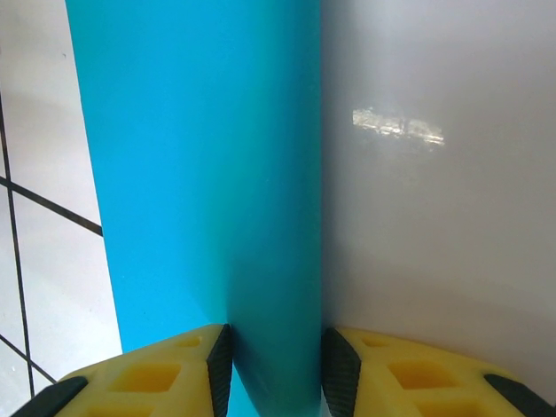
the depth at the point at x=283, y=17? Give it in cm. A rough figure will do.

6 centimeters.

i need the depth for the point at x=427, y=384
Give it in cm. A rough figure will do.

7 centimeters.

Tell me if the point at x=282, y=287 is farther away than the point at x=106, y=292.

No.

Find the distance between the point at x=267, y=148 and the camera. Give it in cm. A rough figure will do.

7 centimeters.

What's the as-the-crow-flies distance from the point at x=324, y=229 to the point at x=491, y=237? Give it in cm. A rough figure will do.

3 centimeters.

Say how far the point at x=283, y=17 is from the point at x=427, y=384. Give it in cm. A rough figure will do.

8 centimeters.

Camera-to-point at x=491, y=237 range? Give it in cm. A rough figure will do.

7 centimeters.

